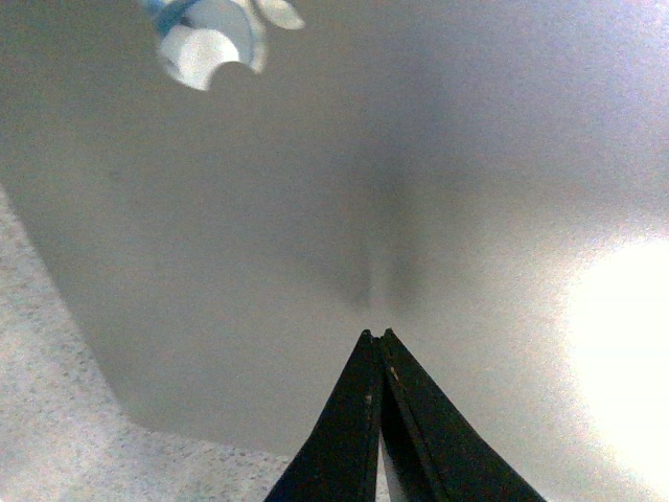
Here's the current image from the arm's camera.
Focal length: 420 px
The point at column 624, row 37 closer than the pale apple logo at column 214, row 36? Yes.
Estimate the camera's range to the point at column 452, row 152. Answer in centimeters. That's 8.8 centimeters.
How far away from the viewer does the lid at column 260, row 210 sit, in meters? About 0.113 meters from the camera.
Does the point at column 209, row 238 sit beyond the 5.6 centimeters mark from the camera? Yes.
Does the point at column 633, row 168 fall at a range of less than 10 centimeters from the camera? Yes.
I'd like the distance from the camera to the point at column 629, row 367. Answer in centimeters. It's 9.7 centimeters away.
